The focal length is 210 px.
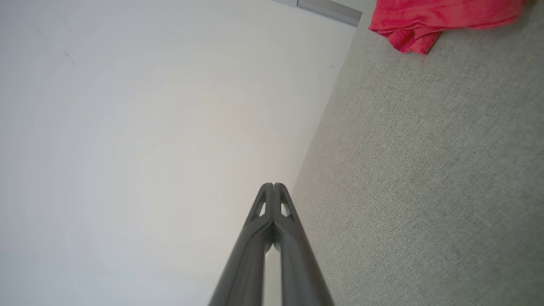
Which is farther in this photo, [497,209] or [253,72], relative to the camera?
[253,72]

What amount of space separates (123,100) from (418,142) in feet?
2.189

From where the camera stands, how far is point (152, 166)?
66.9 centimetres

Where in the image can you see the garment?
(429, 21)

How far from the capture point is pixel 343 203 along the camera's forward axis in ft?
0.868

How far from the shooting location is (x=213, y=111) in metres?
0.616

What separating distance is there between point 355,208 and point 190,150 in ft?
1.816

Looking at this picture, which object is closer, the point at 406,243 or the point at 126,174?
the point at 406,243

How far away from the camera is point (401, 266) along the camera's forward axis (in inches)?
6.73

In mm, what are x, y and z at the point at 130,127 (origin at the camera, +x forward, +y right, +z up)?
(600, -404, 72)

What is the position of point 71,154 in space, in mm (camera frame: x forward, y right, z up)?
(613, -601, -8)

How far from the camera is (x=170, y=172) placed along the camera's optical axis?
27.01 inches

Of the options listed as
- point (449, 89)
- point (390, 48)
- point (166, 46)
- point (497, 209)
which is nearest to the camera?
point (497, 209)

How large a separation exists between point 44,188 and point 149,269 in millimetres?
479

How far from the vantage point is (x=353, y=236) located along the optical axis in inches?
9.19

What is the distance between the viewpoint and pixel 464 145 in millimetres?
142

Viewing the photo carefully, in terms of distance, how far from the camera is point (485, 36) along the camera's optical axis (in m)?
0.136

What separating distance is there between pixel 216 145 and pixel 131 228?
1.557 ft
